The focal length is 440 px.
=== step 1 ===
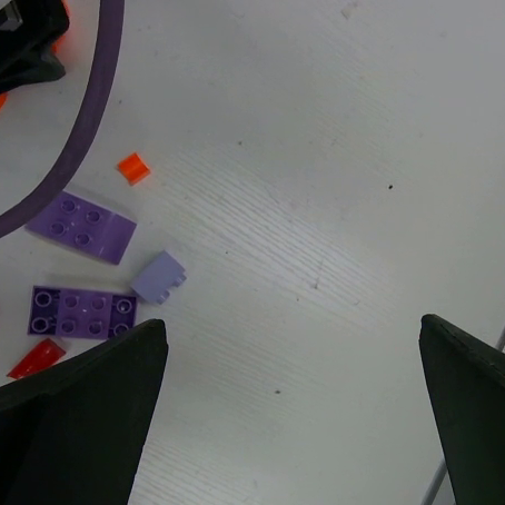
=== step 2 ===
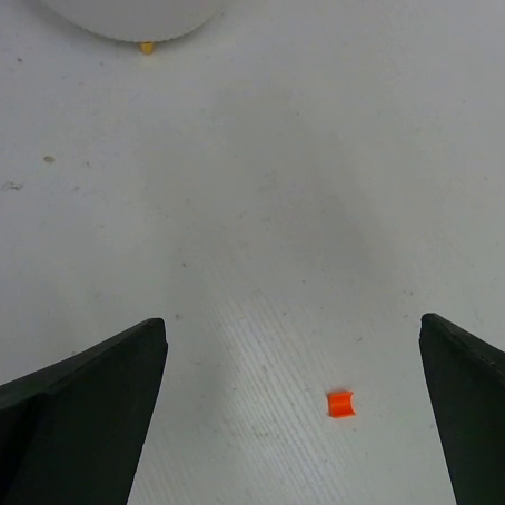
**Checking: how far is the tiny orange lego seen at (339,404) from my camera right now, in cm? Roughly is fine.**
Approximately 30 cm.

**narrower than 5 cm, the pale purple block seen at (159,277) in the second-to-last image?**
Yep

